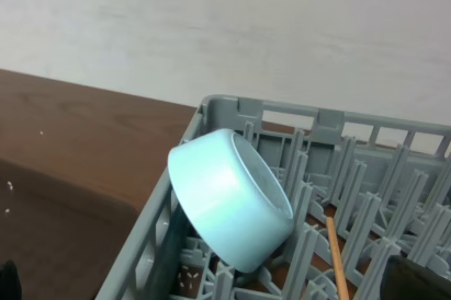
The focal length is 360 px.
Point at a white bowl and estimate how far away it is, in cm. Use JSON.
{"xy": [234, 203], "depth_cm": 23.8}
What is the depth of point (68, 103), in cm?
63.0
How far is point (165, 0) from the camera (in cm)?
58.9
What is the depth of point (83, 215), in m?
0.372
